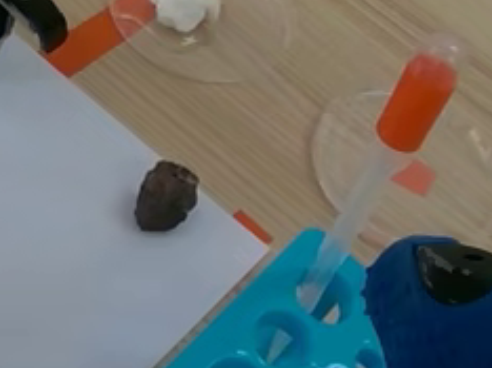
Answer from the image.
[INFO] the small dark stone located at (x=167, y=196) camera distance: 12.7 in
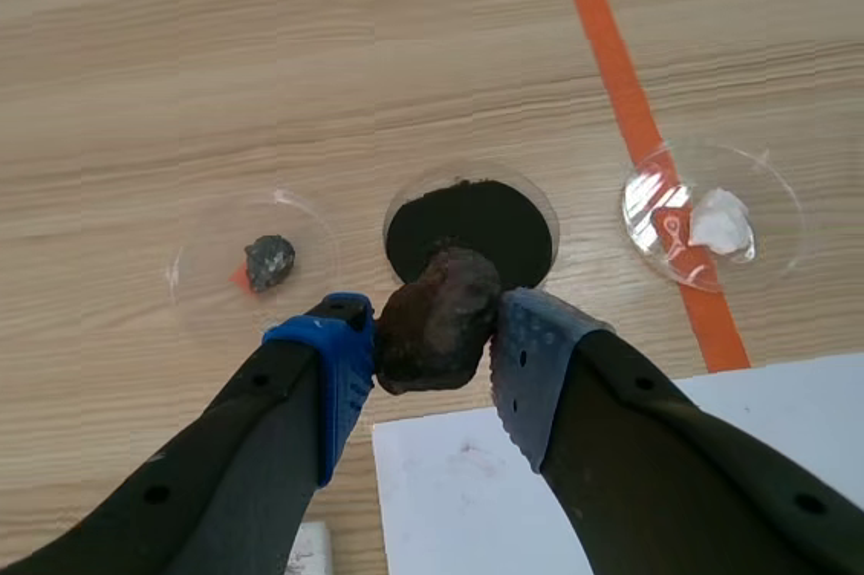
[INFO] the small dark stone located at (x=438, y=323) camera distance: 5.5 in
